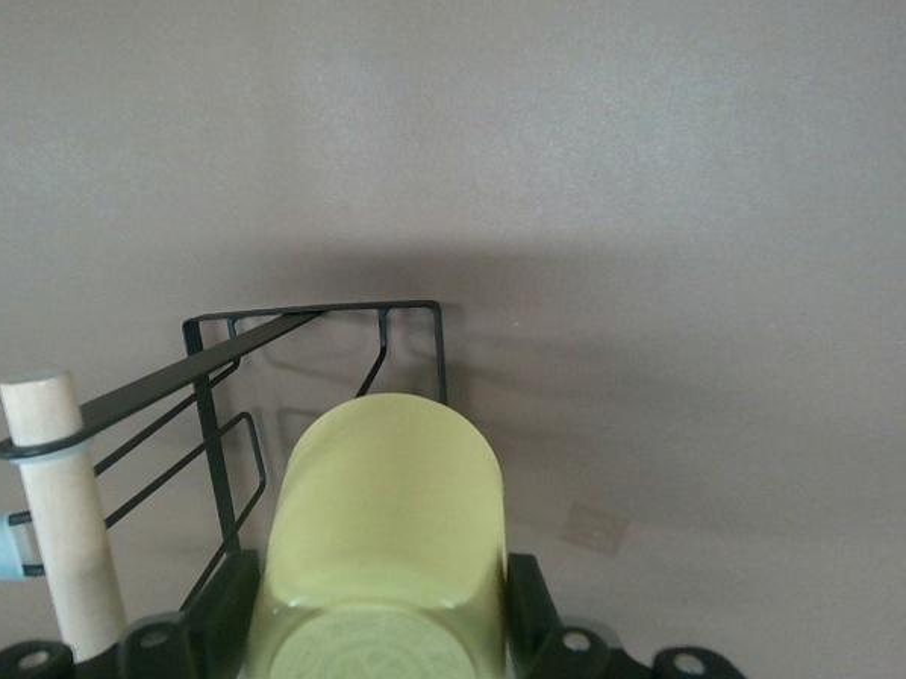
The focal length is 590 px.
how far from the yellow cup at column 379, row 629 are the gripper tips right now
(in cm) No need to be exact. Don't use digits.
five centimetres
